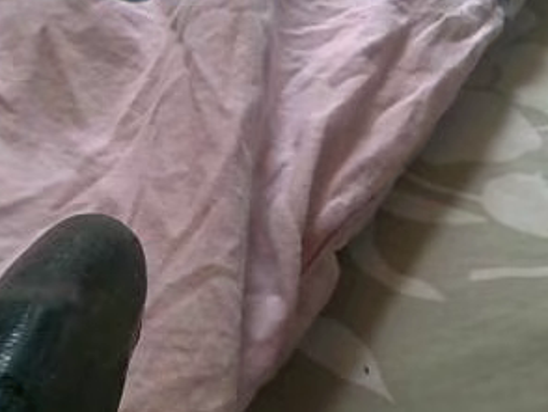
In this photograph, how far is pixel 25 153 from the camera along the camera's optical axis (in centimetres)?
23.3

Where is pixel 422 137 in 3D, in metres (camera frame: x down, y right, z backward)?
(-0.023, 0.049, -0.246)

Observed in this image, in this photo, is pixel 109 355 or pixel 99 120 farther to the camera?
pixel 99 120

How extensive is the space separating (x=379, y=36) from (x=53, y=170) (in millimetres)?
114

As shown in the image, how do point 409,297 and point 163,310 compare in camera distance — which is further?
point 409,297

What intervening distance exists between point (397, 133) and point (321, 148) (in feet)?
0.095

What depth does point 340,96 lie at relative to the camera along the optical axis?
9.22 inches

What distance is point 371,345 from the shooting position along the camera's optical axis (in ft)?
0.748

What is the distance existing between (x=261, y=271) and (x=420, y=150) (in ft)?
0.321

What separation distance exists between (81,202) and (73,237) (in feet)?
0.439

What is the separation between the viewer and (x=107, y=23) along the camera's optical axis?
260mm

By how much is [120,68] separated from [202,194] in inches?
3.06

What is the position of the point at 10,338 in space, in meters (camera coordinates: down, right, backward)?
(0.012, -0.024, -0.069)

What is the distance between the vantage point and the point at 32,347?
6.9 centimetres

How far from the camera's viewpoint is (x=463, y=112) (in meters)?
0.282

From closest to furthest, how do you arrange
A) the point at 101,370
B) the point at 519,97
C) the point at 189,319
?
the point at 101,370 < the point at 189,319 < the point at 519,97

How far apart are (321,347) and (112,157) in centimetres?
8.6

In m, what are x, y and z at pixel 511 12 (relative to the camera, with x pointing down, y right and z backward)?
(-0.075, 0.092, -0.286)

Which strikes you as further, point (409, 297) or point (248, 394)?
point (409, 297)

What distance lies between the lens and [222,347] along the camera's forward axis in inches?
6.77

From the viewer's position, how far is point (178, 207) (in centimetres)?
19.6

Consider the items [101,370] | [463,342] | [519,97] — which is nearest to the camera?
[101,370]

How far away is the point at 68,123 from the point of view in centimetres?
24.1
